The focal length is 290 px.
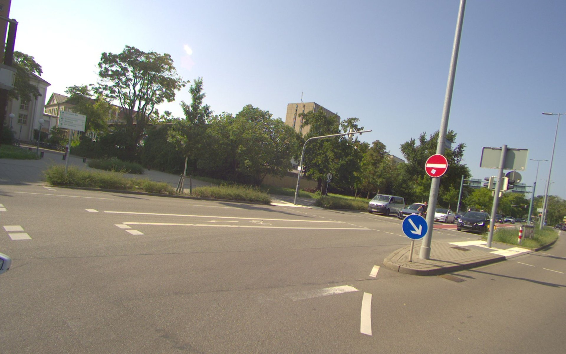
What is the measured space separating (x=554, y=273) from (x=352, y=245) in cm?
632

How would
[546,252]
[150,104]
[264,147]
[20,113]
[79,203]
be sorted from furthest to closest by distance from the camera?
[20,113], [150,104], [264,147], [546,252], [79,203]

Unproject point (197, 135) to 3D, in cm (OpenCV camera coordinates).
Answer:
(-506, -276, 1701)

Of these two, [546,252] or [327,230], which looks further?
[546,252]

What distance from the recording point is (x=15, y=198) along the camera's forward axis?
856cm

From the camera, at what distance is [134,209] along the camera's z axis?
32.9 ft

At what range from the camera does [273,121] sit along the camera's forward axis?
86.5 feet

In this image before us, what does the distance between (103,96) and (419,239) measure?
53.9 m

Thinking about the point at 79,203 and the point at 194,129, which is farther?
the point at 194,129

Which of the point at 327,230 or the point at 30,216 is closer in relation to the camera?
the point at 30,216

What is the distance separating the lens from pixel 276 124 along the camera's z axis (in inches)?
1038

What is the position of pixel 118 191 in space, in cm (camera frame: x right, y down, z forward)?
(-833, 33, 1458)

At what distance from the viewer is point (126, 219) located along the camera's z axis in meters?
7.95

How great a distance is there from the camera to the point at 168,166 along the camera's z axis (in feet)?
116

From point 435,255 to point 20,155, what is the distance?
1085 inches

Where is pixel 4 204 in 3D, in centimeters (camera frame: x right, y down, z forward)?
(-732, 50, 761)

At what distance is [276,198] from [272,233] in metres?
16.9

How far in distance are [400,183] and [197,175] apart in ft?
151

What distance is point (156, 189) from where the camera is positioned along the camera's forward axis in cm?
1621

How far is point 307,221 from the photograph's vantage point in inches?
547

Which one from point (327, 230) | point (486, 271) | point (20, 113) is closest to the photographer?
point (486, 271)

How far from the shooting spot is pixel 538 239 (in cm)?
1634

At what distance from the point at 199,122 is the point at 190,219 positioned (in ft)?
30.0
